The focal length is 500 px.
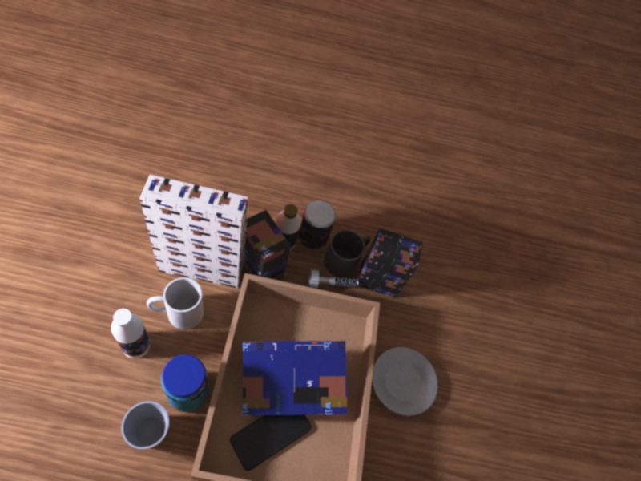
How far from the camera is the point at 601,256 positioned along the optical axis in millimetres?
1351

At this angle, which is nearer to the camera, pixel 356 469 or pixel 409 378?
pixel 356 469

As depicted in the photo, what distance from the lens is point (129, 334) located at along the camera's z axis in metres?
0.916

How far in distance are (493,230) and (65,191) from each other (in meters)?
1.080

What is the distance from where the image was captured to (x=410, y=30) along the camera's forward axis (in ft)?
5.546

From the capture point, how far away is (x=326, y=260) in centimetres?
117.7

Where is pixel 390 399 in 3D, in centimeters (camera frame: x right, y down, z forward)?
(14.8, 33.6, 105.7)

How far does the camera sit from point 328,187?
4.311 feet

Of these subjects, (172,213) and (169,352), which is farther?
(169,352)

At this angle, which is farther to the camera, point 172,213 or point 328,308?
point 328,308

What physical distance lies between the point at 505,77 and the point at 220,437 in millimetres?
1402

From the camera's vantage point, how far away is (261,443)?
3.188 feet

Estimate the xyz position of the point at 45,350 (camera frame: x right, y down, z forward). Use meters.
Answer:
(-0.550, 0.220, 1.000)

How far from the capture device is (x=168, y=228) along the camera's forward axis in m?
0.947

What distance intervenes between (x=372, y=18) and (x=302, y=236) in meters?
0.921

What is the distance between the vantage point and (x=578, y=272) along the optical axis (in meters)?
1.314

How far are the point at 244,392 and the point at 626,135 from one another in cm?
144.3

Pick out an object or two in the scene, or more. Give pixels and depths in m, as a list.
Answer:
- phone (268, 438): 0.979 m
- mug (345, 249): 1.224 m
- box (389, 263): 1.062 m
- jar (185, 382): 0.886 m
